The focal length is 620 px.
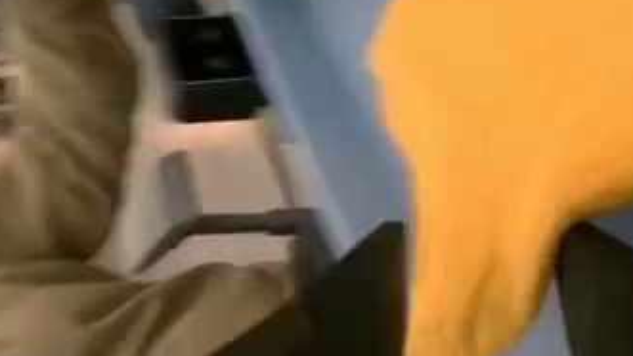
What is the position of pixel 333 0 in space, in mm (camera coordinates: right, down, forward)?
(7, -69, 241)

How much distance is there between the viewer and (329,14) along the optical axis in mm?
245

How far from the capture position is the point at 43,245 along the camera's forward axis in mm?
682

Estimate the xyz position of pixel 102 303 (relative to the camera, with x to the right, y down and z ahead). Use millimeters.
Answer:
(-207, 122, 663)

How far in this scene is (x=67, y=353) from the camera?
1.980ft

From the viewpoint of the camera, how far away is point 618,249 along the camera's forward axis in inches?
3.32

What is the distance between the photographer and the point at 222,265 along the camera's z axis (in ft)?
2.482

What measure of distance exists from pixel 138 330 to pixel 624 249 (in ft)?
2.061

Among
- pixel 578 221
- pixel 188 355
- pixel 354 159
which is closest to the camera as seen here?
pixel 578 221

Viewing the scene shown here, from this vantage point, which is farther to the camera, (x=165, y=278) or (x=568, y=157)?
(x=165, y=278)

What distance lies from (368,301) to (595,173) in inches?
2.08

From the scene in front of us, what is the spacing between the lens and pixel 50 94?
64.6cm

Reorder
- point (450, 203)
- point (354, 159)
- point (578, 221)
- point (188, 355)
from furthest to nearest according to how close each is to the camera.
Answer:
point (188, 355)
point (354, 159)
point (450, 203)
point (578, 221)

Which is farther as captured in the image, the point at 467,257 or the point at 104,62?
the point at 104,62

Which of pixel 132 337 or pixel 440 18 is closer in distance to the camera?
pixel 440 18

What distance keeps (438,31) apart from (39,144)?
59.3 cm

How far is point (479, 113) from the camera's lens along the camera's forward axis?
5.17 inches

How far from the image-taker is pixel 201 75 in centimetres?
29.0

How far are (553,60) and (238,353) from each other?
87 mm

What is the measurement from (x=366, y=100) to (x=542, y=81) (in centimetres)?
11.2

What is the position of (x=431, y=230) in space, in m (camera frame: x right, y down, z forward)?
(0.025, 0.011, 0.131)

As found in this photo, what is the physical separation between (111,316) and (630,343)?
0.632m

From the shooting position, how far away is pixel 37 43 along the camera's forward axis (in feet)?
2.072
